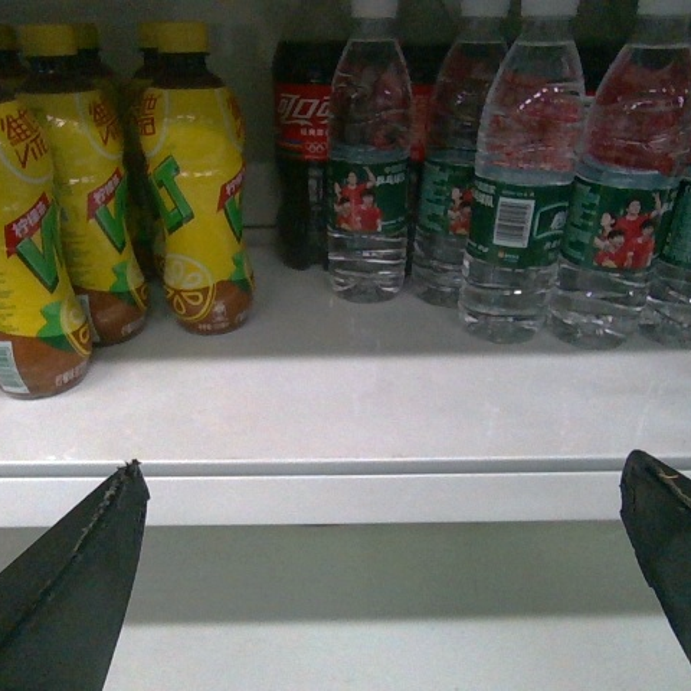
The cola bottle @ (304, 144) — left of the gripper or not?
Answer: yes
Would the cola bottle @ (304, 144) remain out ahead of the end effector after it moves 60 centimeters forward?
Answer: no
